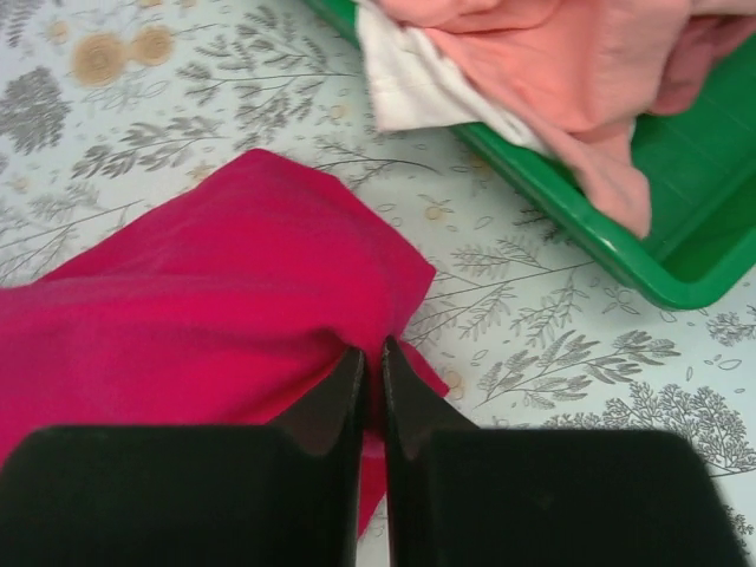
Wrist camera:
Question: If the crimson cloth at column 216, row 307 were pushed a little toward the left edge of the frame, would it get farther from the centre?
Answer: yes

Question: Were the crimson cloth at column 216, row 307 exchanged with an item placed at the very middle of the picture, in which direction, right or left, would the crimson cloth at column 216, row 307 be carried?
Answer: right

